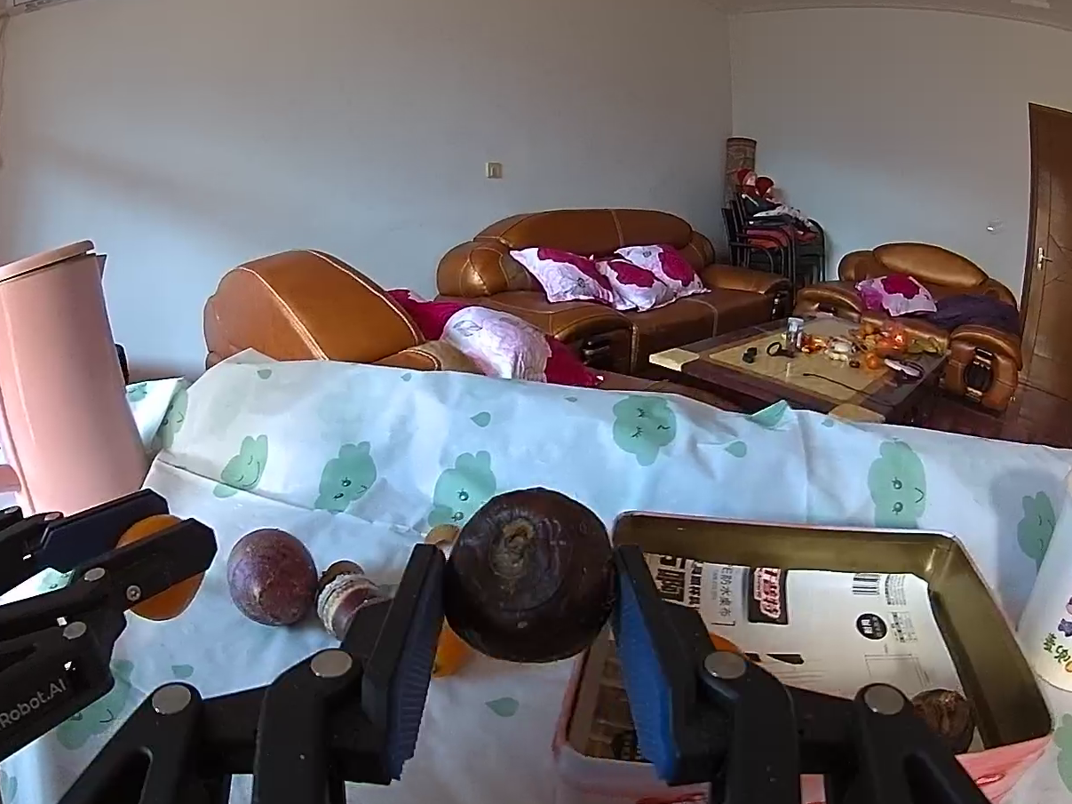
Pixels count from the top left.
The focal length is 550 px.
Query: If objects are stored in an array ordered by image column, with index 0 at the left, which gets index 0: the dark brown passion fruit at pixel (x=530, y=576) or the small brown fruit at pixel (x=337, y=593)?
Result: the small brown fruit
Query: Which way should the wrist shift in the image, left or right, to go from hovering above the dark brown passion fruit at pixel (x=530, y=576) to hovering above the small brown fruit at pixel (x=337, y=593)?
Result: left
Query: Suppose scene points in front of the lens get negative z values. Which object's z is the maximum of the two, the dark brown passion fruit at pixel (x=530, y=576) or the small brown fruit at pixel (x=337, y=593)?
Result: the dark brown passion fruit
